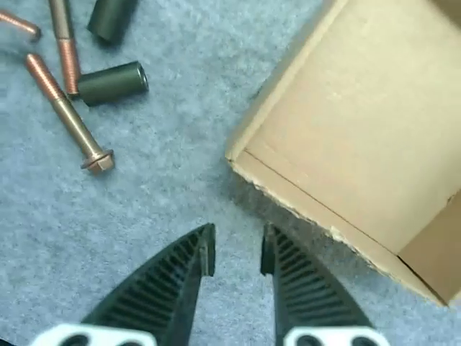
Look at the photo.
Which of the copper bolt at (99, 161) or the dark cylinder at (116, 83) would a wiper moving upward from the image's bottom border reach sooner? The copper bolt
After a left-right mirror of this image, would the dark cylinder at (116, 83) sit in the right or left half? Right
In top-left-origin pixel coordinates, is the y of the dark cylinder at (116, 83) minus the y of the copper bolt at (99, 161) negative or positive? Negative
